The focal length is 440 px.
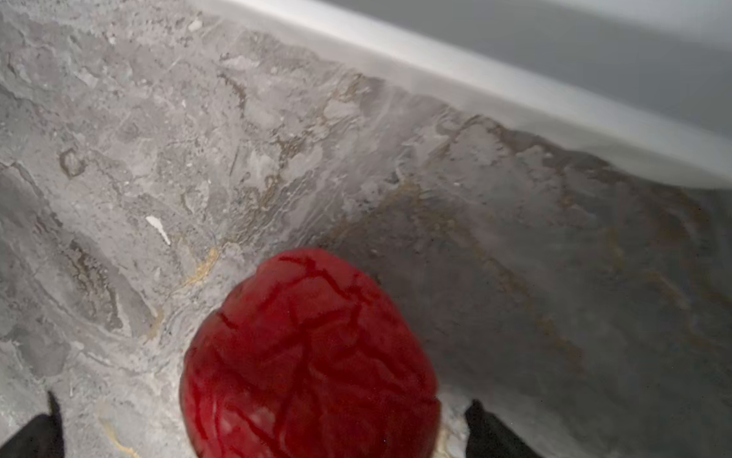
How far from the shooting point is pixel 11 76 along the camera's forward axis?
167mm

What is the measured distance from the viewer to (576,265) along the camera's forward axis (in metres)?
0.154

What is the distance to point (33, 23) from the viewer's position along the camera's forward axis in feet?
0.545

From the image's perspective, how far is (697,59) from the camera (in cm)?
15.2

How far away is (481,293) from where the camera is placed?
15.6cm

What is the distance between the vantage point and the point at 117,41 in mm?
164

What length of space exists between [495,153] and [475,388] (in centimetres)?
7.1

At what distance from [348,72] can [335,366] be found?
102 millimetres

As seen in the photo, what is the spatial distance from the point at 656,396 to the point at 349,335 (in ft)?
0.339

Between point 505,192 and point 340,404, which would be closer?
point 340,404

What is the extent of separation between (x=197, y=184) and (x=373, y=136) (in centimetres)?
7.0

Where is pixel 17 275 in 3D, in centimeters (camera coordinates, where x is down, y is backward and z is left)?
(2.0, -16.7, 15.5)

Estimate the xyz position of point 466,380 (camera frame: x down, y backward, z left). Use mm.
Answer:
(45, -156, -30)

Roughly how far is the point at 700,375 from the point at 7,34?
0.287 m

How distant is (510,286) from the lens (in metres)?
0.155

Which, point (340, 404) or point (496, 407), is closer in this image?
point (340, 404)

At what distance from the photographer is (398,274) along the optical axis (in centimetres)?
15.7

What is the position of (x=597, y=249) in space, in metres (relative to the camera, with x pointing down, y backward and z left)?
(0.005, -0.154, -0.068)

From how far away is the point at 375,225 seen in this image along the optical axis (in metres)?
0.157

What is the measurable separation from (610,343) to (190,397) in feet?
0.410

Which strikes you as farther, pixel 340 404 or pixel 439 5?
pixel 439 5
